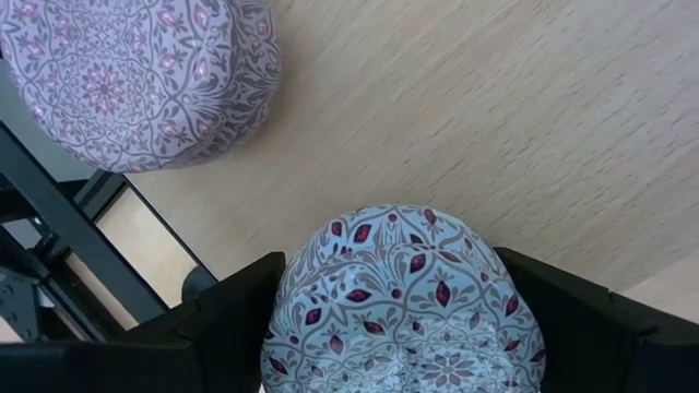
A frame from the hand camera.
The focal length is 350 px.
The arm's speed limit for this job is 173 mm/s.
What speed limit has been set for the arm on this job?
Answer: The arm's speed limit is 173 mm/s.
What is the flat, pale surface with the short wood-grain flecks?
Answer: A wooden tabletop
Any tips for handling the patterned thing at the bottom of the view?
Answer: Grip its sides gently and keep it level
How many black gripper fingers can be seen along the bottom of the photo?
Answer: Two
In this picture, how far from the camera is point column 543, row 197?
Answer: around 10.0 cm
